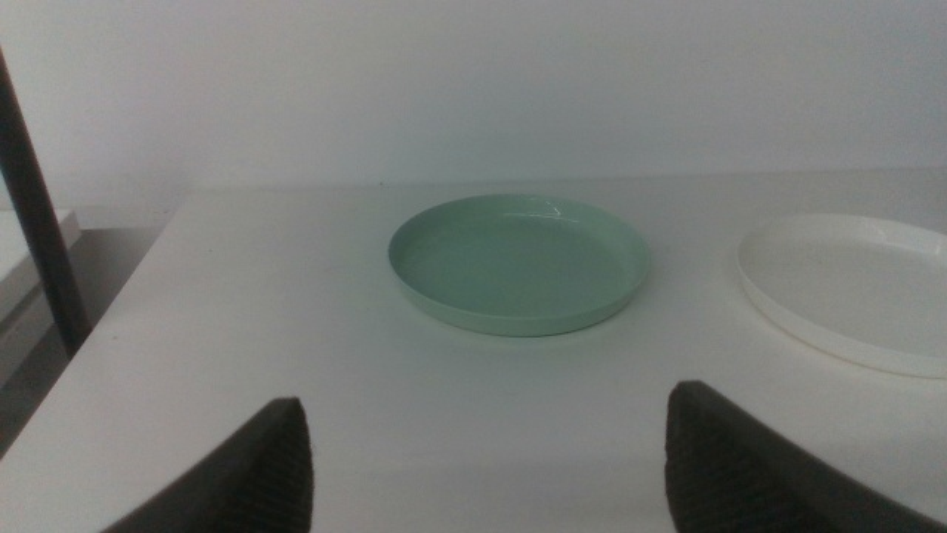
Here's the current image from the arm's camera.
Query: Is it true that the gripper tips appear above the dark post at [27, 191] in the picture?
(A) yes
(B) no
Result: B
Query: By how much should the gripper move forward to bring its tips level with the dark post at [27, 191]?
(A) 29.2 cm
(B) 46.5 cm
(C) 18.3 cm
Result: A
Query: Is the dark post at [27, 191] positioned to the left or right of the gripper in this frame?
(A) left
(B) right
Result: A
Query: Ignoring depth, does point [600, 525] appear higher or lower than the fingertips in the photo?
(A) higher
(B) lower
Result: B
